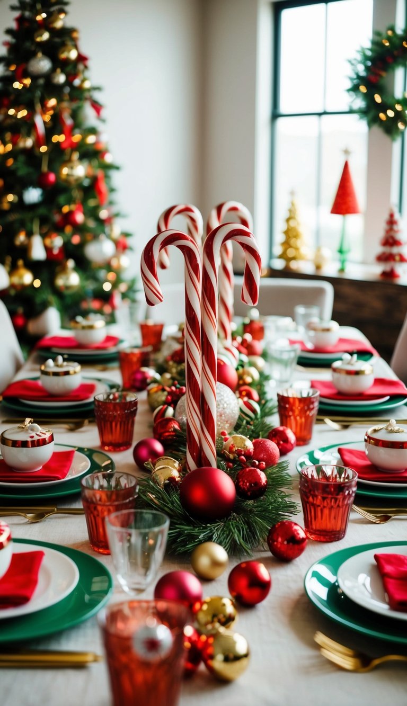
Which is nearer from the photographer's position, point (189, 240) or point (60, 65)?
point (189, 240)

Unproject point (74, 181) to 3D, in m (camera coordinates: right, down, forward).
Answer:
(-0.72, -0.96, 3.86)

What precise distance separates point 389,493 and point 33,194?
336 centimetres

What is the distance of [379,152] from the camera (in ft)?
14.4

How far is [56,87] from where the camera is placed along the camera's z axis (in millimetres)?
3822

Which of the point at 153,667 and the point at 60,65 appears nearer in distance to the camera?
the point at 153,667

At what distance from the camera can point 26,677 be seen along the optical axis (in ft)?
2.13

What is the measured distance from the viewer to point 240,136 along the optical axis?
5211 mm

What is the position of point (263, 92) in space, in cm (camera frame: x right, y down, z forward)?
(44, -192, 507)

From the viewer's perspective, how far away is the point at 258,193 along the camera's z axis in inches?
205

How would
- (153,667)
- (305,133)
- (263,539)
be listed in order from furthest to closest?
(305,133) > (263,539) > (153,667)

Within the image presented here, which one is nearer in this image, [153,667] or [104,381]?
[153,667]

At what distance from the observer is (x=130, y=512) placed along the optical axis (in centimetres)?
78

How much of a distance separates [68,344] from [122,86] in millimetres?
3267

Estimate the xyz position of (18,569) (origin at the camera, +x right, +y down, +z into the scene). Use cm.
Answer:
(-21, 25, 79)

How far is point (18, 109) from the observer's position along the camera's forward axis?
12.3ft

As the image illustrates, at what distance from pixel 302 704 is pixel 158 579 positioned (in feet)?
0.89

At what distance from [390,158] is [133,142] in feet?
6.06

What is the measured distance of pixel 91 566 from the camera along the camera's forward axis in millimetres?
823

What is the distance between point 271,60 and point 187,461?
4642 millimetres

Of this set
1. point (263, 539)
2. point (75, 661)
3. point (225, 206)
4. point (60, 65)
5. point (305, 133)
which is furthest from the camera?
point (305, 133)

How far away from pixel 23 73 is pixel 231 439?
10.5 ft

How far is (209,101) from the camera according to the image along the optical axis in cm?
537
